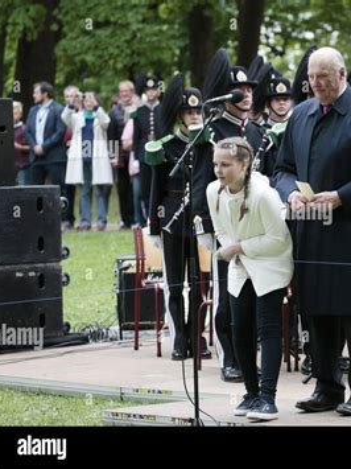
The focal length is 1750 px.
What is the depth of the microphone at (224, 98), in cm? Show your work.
Opposite edges: (204, 101), (244, 97)
True size across the view ≈ 33.1 cm
Size in pixels = √((244 − 204)² + (101 − 97)²) = 40 px
Depth = focal length × true size ÷ size in pixels = 1750 × 33.1 ÷ 40 = 1448.1 cm
